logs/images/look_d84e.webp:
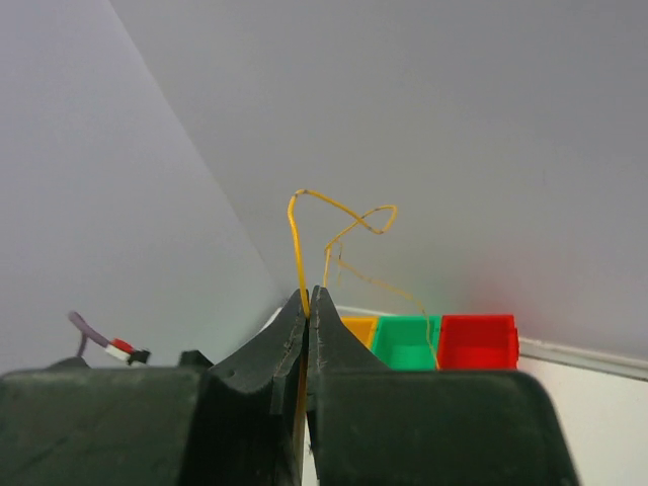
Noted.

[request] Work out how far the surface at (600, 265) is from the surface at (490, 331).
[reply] Just about 20.8 cm.
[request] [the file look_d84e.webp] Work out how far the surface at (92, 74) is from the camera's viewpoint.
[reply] Roughly 66.2 cm.
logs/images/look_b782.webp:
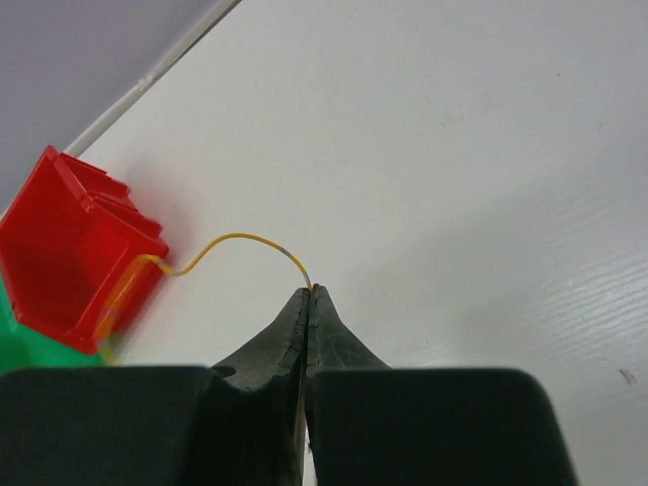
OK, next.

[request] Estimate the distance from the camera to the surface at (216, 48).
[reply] Estimated at 44.1 cm.
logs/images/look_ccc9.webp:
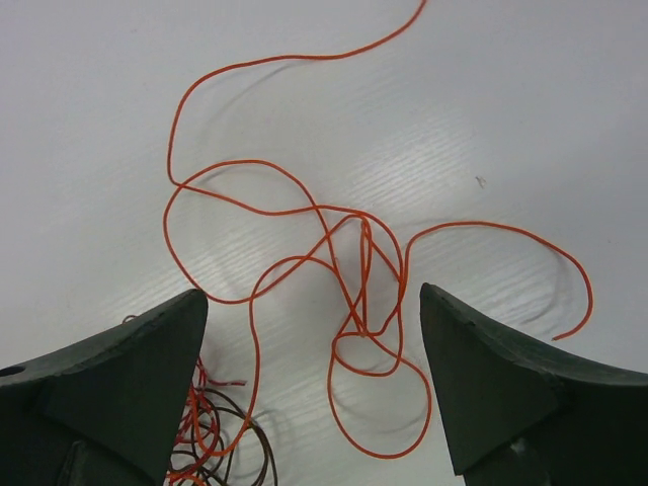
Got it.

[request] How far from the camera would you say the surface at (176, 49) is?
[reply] I'd say 24.2 cm.
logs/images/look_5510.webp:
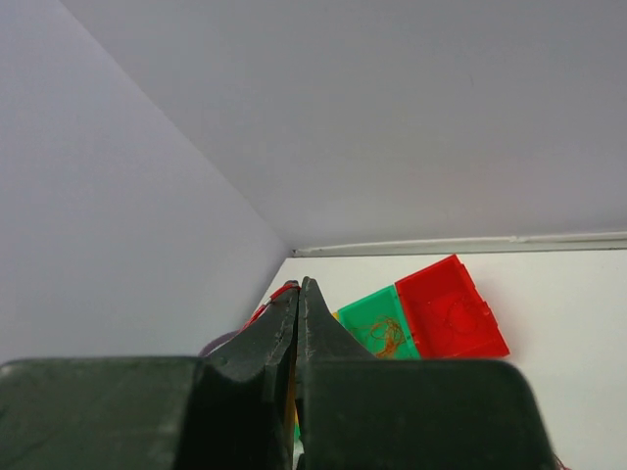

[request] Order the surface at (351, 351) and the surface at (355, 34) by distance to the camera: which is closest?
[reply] The surface at (351, 351) is nearer the lens.
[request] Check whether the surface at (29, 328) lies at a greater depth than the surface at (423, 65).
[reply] yes
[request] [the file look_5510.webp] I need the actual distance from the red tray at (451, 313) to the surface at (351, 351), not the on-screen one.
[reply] I'd say 65.2 cm.
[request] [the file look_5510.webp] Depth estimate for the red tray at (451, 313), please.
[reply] The camera is 68.0 cm from the red tray at (451, 313).
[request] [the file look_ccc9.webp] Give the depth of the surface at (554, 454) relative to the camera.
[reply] The surface at (554, 454) sits about 6.4 cm away.
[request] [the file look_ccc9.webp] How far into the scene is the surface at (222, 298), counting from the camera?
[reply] Depth: 23.8 cm.
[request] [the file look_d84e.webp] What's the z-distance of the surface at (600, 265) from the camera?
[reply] Roughly 55.6 cm from the viewpoint.
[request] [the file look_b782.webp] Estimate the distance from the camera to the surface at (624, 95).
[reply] It's roughly 21.3 cm from the lens.
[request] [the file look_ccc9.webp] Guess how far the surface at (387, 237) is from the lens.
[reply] I'd say 23.1 cm.
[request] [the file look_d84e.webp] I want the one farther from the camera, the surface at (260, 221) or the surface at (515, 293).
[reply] It's the surface at (260, 221).
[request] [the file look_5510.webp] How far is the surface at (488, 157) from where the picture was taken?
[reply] Around 62.3 cm.
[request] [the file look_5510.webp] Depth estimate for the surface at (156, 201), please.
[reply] 86.3 cm or so.
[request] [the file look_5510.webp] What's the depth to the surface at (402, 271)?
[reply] It's roughly 81.8 cm from the lens.
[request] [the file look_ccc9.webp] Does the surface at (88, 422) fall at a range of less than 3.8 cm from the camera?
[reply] no
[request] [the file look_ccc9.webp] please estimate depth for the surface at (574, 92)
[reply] It's 22.4 cm away.
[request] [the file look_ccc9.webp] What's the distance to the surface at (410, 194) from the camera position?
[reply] Looks like 23.0 cm.
